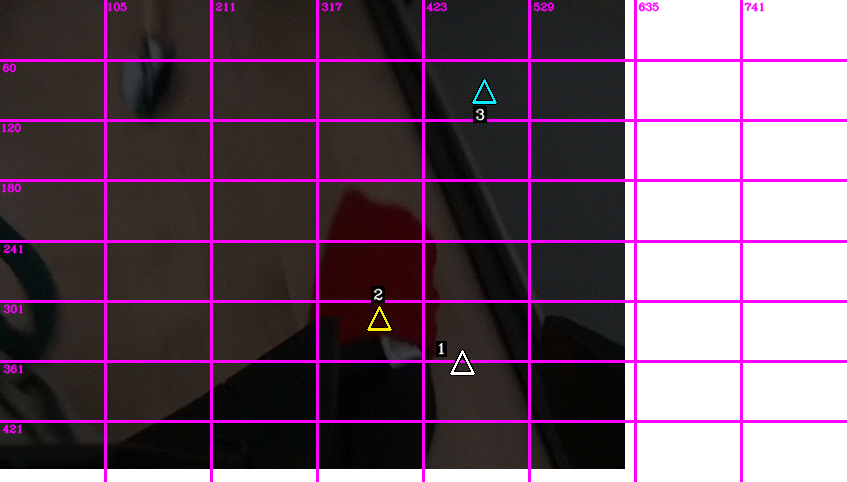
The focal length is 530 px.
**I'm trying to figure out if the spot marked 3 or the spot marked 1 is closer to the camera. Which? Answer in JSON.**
{"result": "spot marked 1"}

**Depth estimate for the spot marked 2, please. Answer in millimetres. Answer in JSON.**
{"result_mm": 247}

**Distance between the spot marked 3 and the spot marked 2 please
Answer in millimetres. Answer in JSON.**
{"result_mm": 1423}

